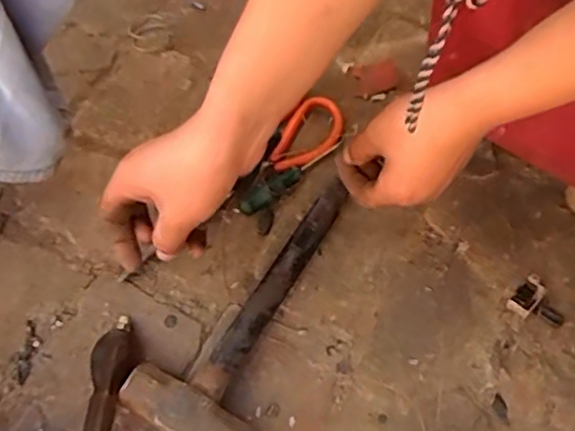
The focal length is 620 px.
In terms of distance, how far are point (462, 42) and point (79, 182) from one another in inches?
14.43

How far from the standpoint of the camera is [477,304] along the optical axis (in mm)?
541

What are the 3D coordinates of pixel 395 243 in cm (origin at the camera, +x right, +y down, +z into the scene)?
(9.8, 2.5, 56.1)

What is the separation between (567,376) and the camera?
50.1 centimetres

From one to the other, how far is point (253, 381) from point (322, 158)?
219mm

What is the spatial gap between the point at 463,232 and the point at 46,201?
1.256 feet

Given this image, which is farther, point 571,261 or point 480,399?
point 571,261

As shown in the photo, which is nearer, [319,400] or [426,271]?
[319,400]

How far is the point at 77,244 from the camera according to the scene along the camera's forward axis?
559 mm

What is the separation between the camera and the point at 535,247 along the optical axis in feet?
1.829

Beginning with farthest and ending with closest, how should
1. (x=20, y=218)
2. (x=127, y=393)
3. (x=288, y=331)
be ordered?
(x=20, y=218) → (x=288, y=331) → (x=127, y=393)

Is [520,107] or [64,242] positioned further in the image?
[64,242]

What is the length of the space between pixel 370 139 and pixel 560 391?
0.263 m

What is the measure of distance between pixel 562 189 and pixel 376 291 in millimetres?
219

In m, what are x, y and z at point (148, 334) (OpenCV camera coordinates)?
(-0.112, 0.096, 0.516)

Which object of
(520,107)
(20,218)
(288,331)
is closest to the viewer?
(520,107)

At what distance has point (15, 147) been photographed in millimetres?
477

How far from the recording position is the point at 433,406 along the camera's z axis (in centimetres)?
48.7

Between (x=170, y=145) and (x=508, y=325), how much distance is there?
33.2 centimetres

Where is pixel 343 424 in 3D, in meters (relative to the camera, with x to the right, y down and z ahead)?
(0.044, 0.161, 0.484)

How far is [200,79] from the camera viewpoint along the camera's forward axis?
2.132 ft

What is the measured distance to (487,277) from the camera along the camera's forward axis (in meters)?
0.552

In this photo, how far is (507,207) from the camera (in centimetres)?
58.2
